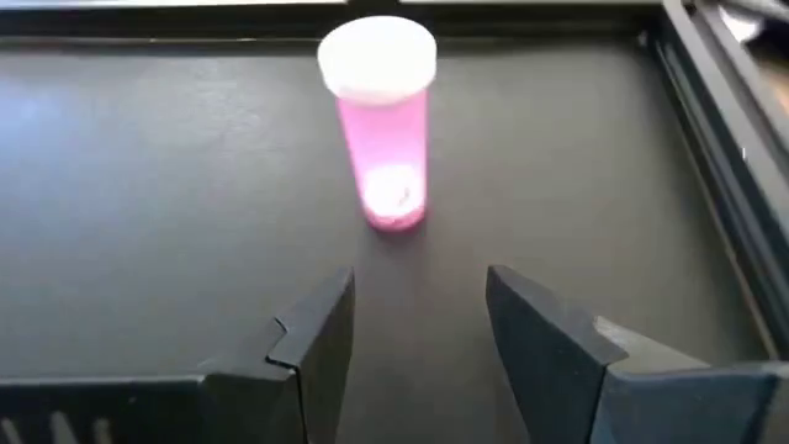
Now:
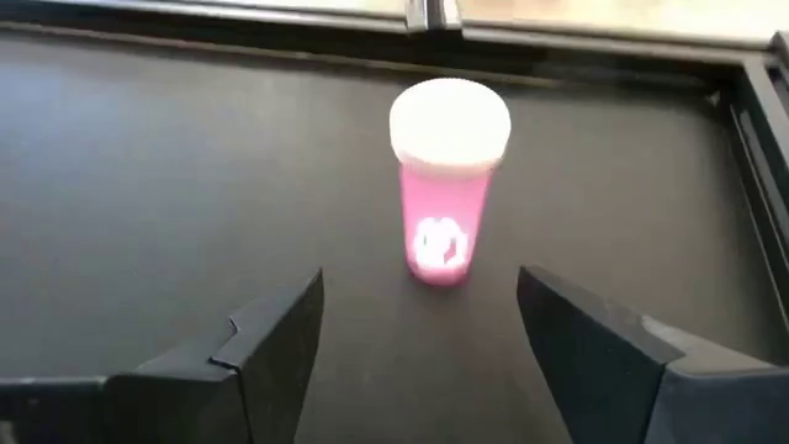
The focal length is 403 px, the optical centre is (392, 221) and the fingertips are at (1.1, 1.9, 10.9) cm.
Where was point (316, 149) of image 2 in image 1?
[270, 128]
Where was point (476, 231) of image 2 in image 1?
[424, 163]
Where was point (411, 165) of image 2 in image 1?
[347, 99]
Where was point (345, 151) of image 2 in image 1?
[298, 125]
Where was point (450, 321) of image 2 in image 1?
[414, 273]
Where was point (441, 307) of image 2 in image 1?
[404, 258]
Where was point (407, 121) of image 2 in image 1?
[338, 57]
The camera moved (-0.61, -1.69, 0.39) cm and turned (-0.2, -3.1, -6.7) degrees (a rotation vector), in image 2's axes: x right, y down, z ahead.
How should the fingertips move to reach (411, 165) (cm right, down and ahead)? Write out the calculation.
Same point in image 1: (347, 99)
Lens distortion: small
Corrected for the turn = (347, 99) rotated by (0.2, 3.1, 6.7) degrees = (383, 95)
Disparity in y = 95 - 165 = -70 px
Pixels from centre = 95 - 221 = -126 px
Depth = (focal length * move down - pixels from centre * move ahead) / disparity = (403 * (-1.69) - (-126) * 0.39) / (-70) = (-681.07 - (-49.14)) / (-70) = -631.93 / (-70) = 9.0 cm
Right of the camera = (x - centre x) * depth / focal length = (411 - 392) * 9.0 / 403 = 0.4 cm
Down from the camera = (y - centre y) * depth / focal length = (165 - 221) * 9.0 / 403 = -1.3 cm
Offset = (right, down, depth) - fingertips = (0.4, -1.3, 9.0) - (1.1, 1.9, 10.9) = (-0.7, -3.2, -1.9) cm
Between the fingers? no
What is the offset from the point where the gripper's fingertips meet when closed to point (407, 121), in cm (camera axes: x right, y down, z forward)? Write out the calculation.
Same point in image 1: (338, 57)
Lens distortion: small
Corrected for the turn = (338, 57) rotated by (0.2, 3.1, 6.7) degrees = (379, 52)
Disparity in y = 52 - 121 = -69 px
Pixels from centre = 52 - 221 = -169 px
Depth = (focal length * move down - pixels from centre * move ahead) / disparity = (403 * (-1.69) - (-169) * 0.39) / (-69) = (-681.07 - (-65.91)) / (-69) = -615.16 / (-69) = 8.9 cm
Right of the camera = (x - centre x) * depth / focal length = (407 - 392) * 8.9 / 403 = 0.3 cm
Down from the camera = (y - centre y) * depth / focal length = (121 - 221) * 8.9 / 403 = -2.2 cm
Offset = (right, down, depth) - fingertips = (0.3, -2.2, 8.9) - (1.1, 1.9, 10.9) = (-0.8, -4.1, -2.0) cm
Between the fingers? no
